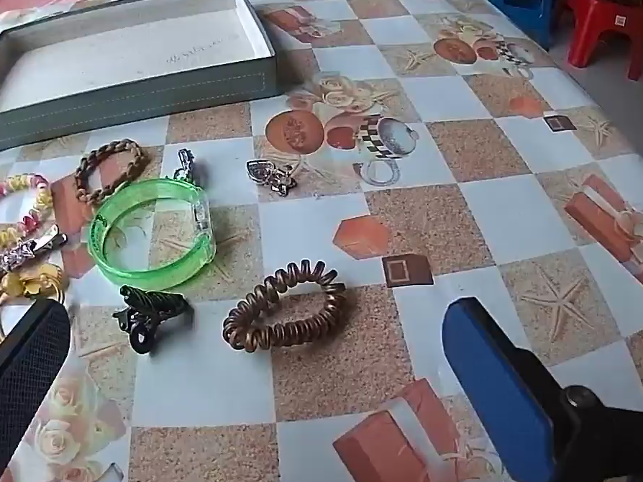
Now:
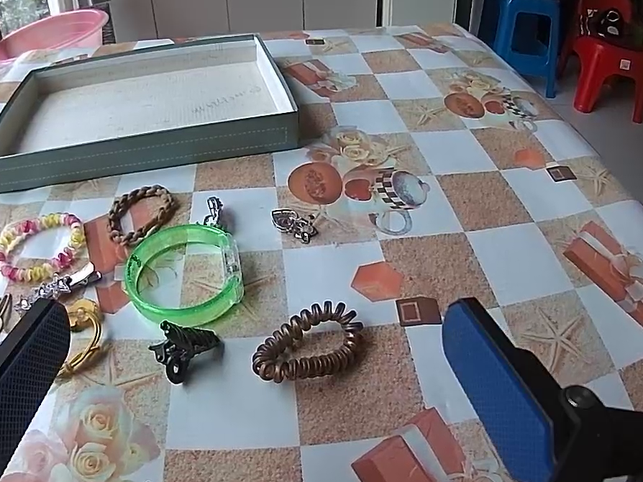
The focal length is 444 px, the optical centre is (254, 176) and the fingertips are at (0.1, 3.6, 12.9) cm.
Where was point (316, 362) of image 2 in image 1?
[292, 329]
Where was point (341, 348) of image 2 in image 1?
[320, 312]
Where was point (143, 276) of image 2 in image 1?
[110, 237]
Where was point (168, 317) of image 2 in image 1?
[133, 281]
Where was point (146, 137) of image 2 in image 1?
[116, 88]
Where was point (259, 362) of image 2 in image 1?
[229, 329]
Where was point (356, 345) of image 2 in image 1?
[337, 309]
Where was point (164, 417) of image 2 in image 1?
[130, 390]
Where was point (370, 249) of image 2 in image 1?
[354, 202]
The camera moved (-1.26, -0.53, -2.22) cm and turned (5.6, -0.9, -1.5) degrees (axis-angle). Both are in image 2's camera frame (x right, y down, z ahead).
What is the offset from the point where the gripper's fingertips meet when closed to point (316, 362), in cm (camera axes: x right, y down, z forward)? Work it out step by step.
Same point in image 1: (292, 329)
Lens distortion: too large to triangulate
Depth by eye ≈ 20.4 cm
Right of the camera ≈ 3.1 cm
Down from the camera ≈ 9.2 cm
Offset = (right, down, depth) - fingertips = (3.1, 9.2, 20.4) - (0.1, 3.6, 12.9) = (3.0, 5.6, 7.5) cm
Would closing now pinch that exact spot? no
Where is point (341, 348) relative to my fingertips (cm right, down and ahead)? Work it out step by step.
Same point in image 1: (320, 312)
Lens distortion: too large to triangulate
Depth by eye ≈ 21.2 cm
Right of the camera ≈ 4.4 cm
Down from the camera ≈ 8.8 cm
Offset = (right, down, depth) - fingertips = (4.4, 8.8, 21.2) - (0.1, 3.6, 12.9) = (4.3, 5.2, 8.3) cm
Would closing now pinch that exact spot? no
